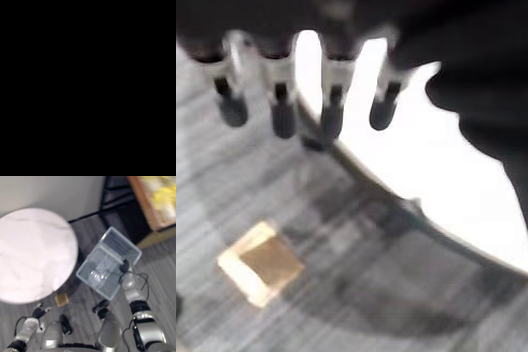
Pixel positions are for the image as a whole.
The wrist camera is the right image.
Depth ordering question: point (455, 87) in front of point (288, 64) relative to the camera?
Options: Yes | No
Yes
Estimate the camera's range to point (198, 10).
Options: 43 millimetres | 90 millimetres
90 millimetres
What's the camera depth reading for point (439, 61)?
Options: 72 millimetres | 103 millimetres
72 millimetres
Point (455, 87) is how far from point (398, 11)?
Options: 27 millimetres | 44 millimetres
27 millimetres
